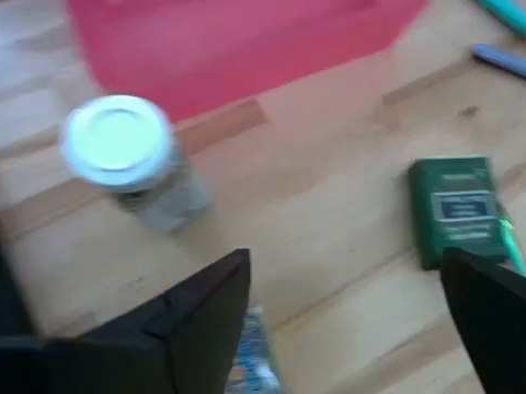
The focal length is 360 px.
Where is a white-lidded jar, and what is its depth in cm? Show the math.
Location: (125, 154)
Opposite edges: (96, 184), (176, 140)
Size in the image = sqrt((176 - 96)**2 + (184 - 140)**2) = 91 px
Actual size ~ 3.9 cm
Depth = focal length * actual size / size in the image = 360 * 3.9 / 91 = 15.4 cm
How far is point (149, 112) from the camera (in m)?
0.16
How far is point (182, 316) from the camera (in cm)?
6.5
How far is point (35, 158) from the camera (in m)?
0.25
